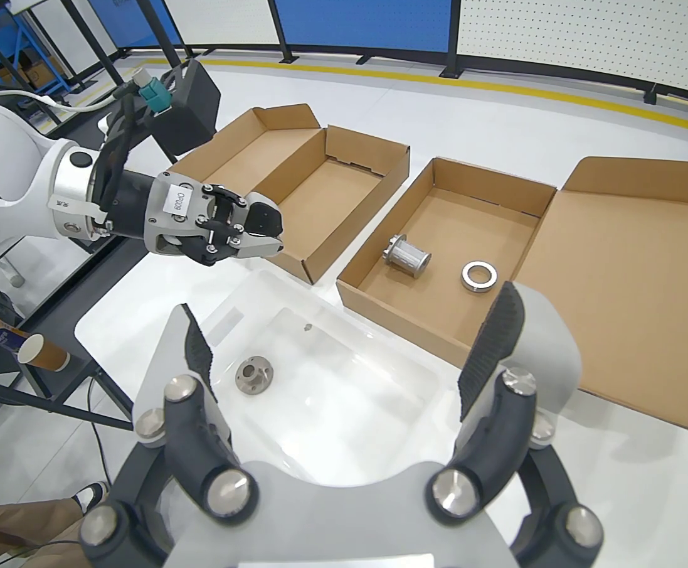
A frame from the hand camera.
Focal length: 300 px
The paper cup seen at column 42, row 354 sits sixty-five centimetres from the camera.
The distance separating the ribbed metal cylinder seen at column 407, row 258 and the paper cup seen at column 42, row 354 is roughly eighty centimetres.
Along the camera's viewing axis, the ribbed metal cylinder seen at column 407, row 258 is forty-four centimetres out.
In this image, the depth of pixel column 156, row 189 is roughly twenty-six centimetres.
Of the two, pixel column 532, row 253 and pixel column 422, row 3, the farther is pixel column 422, row 3.
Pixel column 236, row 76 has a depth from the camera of two hundred four centimetres.
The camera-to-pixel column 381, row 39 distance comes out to one hundred fifty-one centimetres.
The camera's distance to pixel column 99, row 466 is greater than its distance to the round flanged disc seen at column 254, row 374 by fifty-two centimetres.
